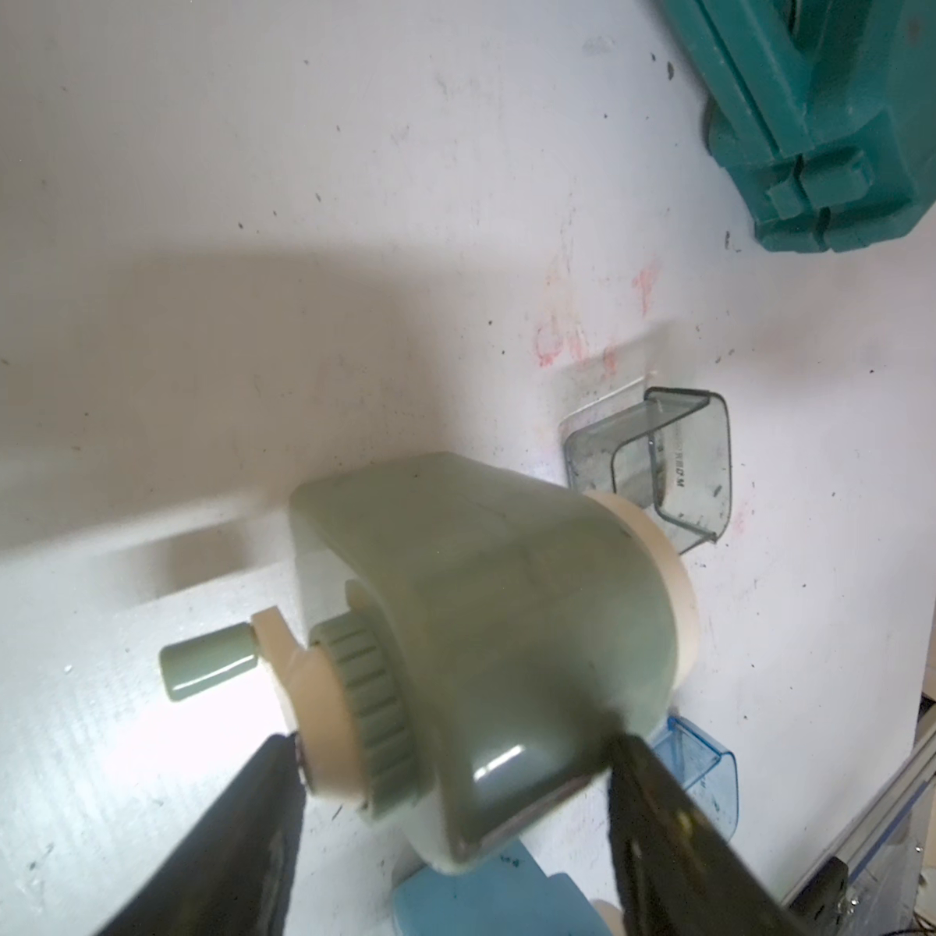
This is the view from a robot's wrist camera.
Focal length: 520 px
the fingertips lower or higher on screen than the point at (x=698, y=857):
Higher.
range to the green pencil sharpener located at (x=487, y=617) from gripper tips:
2.9 cm.
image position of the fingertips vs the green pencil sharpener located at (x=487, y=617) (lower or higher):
Lower.
